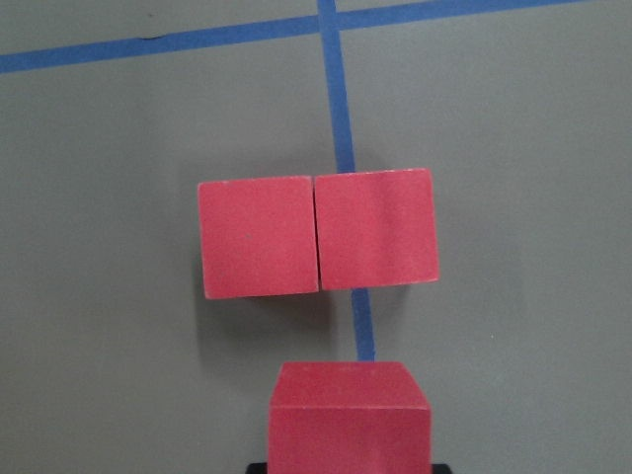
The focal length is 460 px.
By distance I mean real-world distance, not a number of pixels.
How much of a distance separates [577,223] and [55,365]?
288mm

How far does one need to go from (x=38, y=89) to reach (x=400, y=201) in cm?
20.4

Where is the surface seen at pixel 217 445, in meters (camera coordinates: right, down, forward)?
(-0.052, 0.110, 0.243)

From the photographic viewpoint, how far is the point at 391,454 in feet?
0.437

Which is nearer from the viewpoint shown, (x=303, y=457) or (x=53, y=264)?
(x=303, y=457)

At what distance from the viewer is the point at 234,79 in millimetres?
246

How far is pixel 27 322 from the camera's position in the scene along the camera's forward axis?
0.245 meters

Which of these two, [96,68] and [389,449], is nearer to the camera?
[389,449]

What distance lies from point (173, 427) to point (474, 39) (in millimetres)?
261

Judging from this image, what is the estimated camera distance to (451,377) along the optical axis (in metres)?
0.242

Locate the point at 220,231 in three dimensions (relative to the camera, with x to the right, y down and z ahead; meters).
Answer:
(-0.041, -0.003, 0.195)

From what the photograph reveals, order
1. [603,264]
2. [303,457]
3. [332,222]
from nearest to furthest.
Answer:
[303,457], [332,222], [603,264]

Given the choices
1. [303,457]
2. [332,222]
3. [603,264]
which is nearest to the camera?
[303,457]

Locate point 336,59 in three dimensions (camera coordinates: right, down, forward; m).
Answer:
(0.011, -0.096, 0.246)

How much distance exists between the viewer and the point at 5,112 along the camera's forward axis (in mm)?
247

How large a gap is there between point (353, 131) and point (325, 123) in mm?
15

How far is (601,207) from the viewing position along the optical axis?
0.796 ft

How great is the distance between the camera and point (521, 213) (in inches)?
9.57

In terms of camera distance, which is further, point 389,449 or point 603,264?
point 603,264

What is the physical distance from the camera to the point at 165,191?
24.6 cm

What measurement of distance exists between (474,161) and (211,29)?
0.158 meters

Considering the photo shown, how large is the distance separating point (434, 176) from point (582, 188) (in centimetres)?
7.9

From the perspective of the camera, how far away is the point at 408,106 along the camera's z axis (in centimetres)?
24.5
